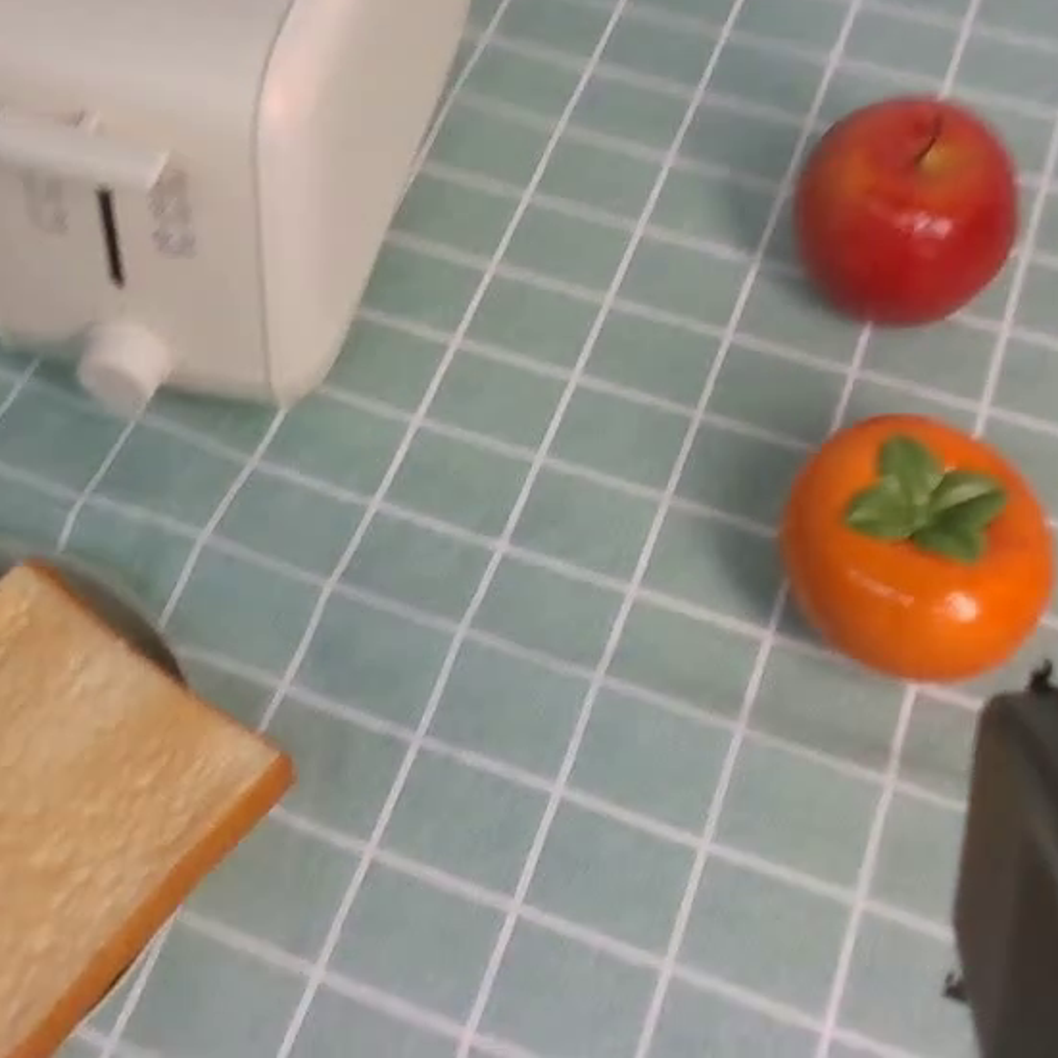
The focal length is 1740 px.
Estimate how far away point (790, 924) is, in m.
0.529
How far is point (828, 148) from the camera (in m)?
0.643
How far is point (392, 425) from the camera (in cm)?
64.9
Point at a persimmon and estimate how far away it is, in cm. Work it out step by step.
Location: (916, 550)
Edge pixels: (789, 497), (1046, 603)
Apparent size = √((1046 - 789)² + (603 - 497)²) = 278 px
True size ≈ 8.4 cm
Distance from the camera = focal length · true size / apparent size = 1740 · 8.4 / 278 = 52.6 cm
